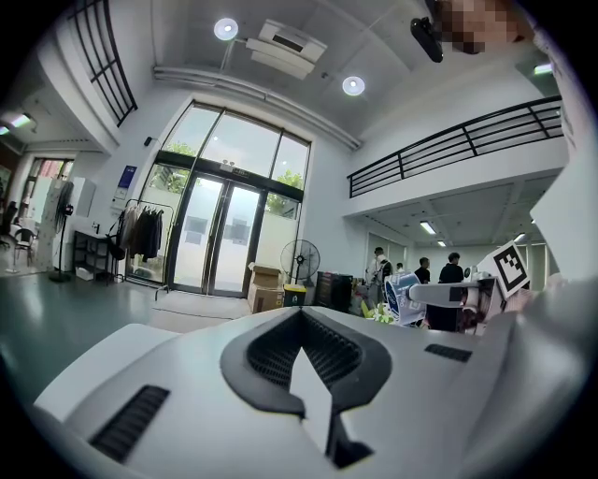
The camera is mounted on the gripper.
nearer the camera? the spot at pixel <299, 143> or the spot at pixel <403, 159>
1. the spot at pixel <403, 159>
2. the spot at pixel <299, 143>
=> 1.
I wonder if the spot at pixel <403, 156> is further away from the camera than the spot at pixel <414, 235>.
1. No
2. Yes
=> 1.
Estimate the distance between the camera and the spot at pixel <293, 279>.
1. 9.9 ft
2. 15.8 ft
=> 1.
need distance the spot at pixel <258, 183> to the spot at pixel <293, 279>
1. 7.3 ft
2. 4.2 ft
=> 1.
distance from camera to the spot at pixel <258, 183>?
1. 5.6 ft
2. 16.2 ft
3. 9.5 ft
=> 3.
What's the z-distance of the spot at pixel <226, 181> from the camera?
1. 5.5 ft
2. 8.7 ft
3. 21.5 ft
4. 13.6 ft
=> 2.
